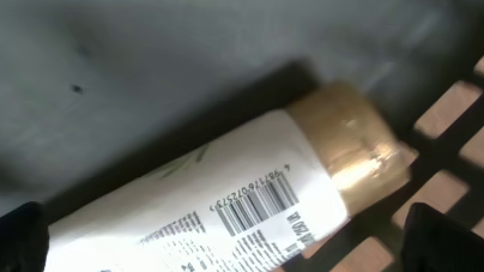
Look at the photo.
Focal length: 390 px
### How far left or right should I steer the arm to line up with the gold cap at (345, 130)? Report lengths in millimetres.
43 millimetres to the right, more or less.

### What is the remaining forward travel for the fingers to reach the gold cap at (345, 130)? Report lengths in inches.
The gold cap at (345, 130) is 1.5 inches ahead.

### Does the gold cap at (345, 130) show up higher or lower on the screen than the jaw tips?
The gold cap at (345, 130) is higher in the picture.

